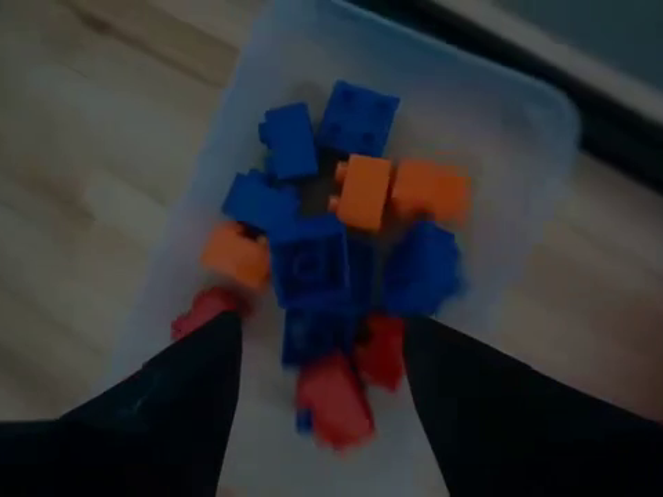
From the hand camera's perspective, the small blue block at 361,109 is offset from the gripper centerline by 1.7 in up.
From the hand camera's perspective, the small red block at 380,352 is offset from the gripper centerline by 2.2 in down.
The approach-axis offset between the TCP and the bigger blue block at 305,242 is 3.1 in.
To bring the tool in line with the small blue block at 361,109, nudge it right.
Projected onto the approach axis, the distance from the fingertips to the small red block at 380,352 comes to 2.9 in.
